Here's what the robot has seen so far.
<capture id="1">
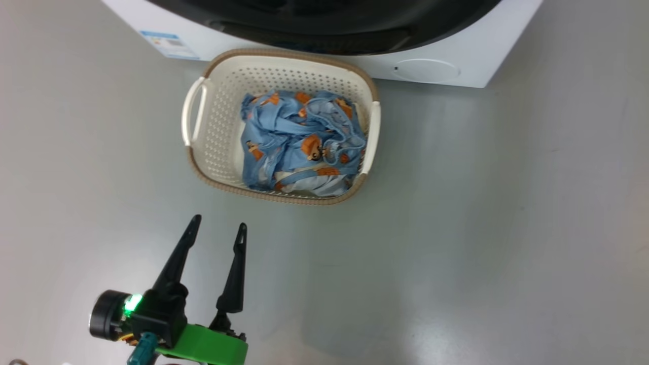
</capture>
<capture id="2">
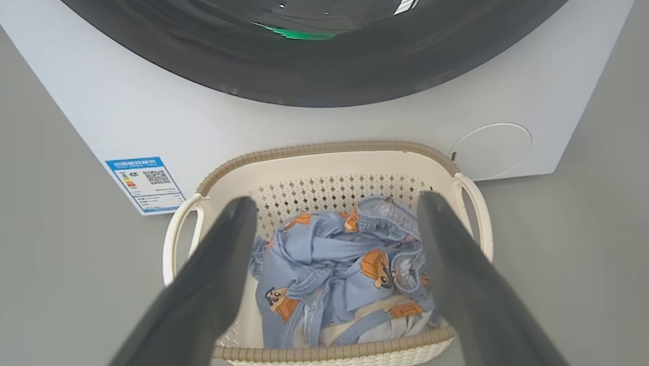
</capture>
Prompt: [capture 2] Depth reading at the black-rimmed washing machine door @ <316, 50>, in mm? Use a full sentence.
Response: The distance between the lens and the black-rimmed washing machine door @ <316, 50> is 338 millimeters.

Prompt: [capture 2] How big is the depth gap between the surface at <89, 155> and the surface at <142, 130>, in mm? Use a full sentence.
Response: The surface at <89, 155> is more remote from the camera than the surface at <142, 130> by 225 millimeters.

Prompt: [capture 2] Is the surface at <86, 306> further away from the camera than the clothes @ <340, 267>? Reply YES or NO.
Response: YES

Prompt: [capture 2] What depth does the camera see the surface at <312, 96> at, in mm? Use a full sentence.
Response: From the lens, the surface at <312, 96> is about 370 millimeters away.

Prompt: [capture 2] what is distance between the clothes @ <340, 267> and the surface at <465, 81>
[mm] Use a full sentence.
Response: The vector from the clothes @ <340, 267> to the surface at <465, 81> has a length of 231 millimeters.

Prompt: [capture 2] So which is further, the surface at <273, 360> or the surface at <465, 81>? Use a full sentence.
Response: Of the surface at <273, 360> and the surface at <465, 81>, the more remote from the camera is the surface at <465, 81>.

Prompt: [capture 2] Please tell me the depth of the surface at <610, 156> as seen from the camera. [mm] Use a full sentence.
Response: Seen from the camera, the surface at <610, 156> lies at a depth of 569 millimeters.

